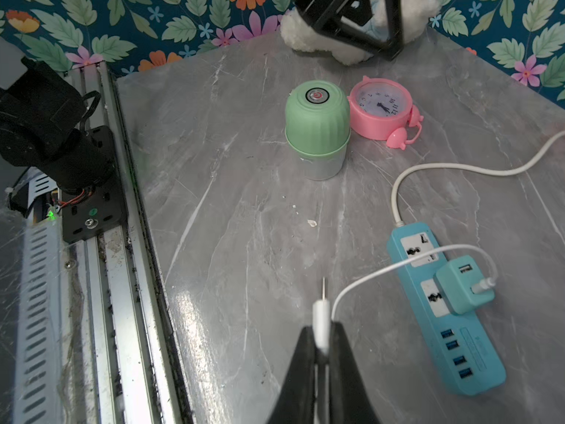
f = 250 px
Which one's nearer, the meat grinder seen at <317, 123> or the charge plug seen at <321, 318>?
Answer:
The nearer one is the charge plug.
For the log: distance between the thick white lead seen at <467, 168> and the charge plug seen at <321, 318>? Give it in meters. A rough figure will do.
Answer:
My estimate is 0.39 m.
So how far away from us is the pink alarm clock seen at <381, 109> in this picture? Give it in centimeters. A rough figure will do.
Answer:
I'd estimate 42 cm.
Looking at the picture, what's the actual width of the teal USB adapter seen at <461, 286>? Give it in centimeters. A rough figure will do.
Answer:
roughly 4 cm
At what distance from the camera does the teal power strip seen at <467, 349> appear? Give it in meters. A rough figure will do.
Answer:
The camera is 0.24 m from the teal power strip seen at <467, 349>.
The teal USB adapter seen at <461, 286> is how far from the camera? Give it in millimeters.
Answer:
Approximately 225 mm.
